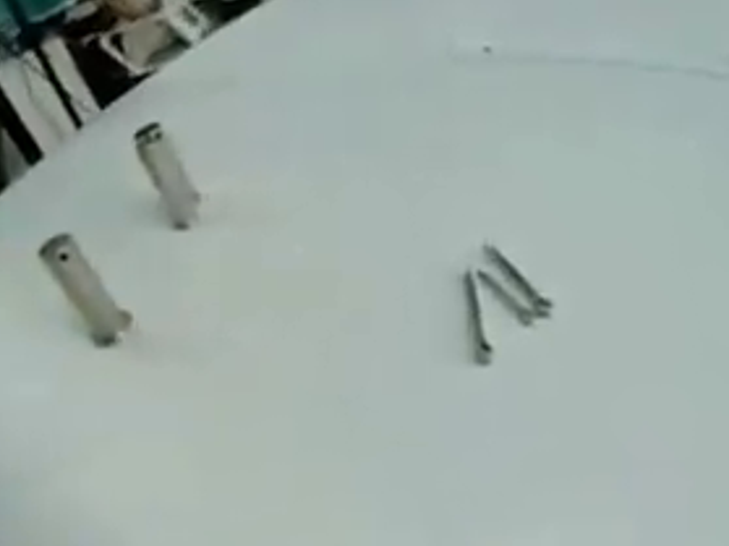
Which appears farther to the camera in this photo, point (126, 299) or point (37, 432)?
point (126, 299)

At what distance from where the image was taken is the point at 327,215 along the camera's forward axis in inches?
12.43

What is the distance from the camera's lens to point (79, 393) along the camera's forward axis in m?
0.25

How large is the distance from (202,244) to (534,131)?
0.22 meters

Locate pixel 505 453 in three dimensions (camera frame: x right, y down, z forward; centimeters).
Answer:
(5.0, 6.0, 18.0)

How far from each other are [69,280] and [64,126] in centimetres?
205.3

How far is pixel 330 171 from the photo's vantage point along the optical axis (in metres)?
0.35

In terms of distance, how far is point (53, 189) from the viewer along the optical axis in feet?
1.59

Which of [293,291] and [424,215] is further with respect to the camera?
[424,215]

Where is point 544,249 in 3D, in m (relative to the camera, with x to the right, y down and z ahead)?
(0.086, -0.012, 0.254)

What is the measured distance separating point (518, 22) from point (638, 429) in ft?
1.53

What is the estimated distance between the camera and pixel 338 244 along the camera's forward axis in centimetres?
29.2

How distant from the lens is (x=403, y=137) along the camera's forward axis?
368mm

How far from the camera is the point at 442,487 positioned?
175 millimetres

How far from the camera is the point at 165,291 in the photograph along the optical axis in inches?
11.72

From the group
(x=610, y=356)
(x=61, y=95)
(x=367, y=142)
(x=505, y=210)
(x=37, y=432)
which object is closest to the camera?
(x=610, y=356)

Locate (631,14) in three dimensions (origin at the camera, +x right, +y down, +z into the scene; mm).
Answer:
(292, -272, 490)

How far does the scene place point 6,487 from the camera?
0.682 ft

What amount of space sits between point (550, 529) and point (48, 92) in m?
2.23

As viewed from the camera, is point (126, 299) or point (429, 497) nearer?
point (429, 497)

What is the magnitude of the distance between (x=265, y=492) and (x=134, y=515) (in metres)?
0.06

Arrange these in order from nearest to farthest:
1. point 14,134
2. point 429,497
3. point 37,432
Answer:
point 429,497 → point 37,432 → point 14,134

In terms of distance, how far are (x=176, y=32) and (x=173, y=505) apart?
7.888 feet
